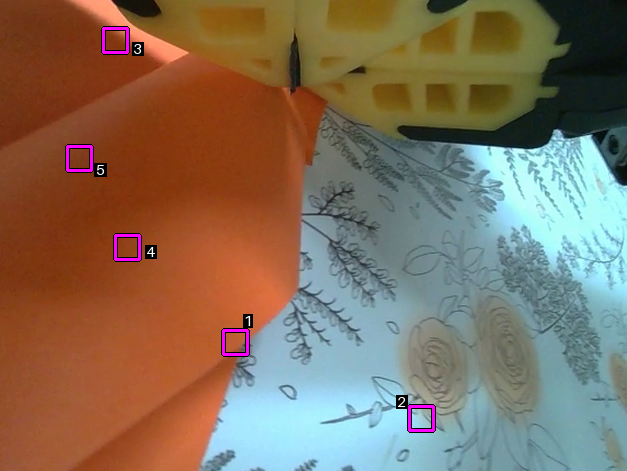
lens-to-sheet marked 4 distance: 68 millimetres
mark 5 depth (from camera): 66 millimetres
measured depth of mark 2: 110 millimetres
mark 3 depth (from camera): 77 millimetres
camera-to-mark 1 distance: 77 millimetres
